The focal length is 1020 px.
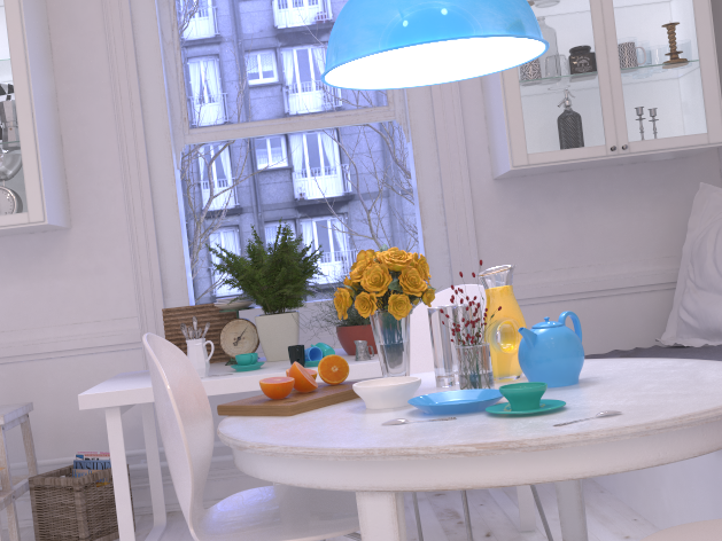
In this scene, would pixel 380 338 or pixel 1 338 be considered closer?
pixel 380 338

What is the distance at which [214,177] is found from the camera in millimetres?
7615

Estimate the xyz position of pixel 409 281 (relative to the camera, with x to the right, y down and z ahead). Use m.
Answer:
(0.11, 0.03, 2.34)

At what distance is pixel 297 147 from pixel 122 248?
3.52 meters

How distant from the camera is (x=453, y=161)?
14.2ft

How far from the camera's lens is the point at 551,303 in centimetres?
436

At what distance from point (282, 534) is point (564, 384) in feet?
2.24

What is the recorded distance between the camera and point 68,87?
168 inches

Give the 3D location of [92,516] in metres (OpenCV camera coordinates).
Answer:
(-1.01, 0.92, 3.74)

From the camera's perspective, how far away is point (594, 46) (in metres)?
3.97

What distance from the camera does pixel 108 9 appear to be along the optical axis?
4261 millimetres

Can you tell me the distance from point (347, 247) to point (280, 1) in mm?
3369

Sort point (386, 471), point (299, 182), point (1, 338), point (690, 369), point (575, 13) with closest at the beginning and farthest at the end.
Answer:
1. point (386, 471)
2. point (690, 369)
3. point (575, 13)
4. point (1, 338)
5. point (299, 182)

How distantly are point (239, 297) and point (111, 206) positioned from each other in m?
0.91

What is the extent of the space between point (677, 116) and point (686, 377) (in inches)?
81.9

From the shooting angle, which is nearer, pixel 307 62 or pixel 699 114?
pixel 699 114

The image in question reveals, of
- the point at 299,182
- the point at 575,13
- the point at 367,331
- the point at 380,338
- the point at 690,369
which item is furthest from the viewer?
the point at 299,182

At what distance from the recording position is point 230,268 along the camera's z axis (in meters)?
3.69

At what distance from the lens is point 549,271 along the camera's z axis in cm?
435

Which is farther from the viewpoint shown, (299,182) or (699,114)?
(299,182)

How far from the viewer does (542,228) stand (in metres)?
4.35

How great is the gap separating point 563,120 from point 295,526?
2404mm

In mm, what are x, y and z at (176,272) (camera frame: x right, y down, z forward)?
(-792, 7, 4315)
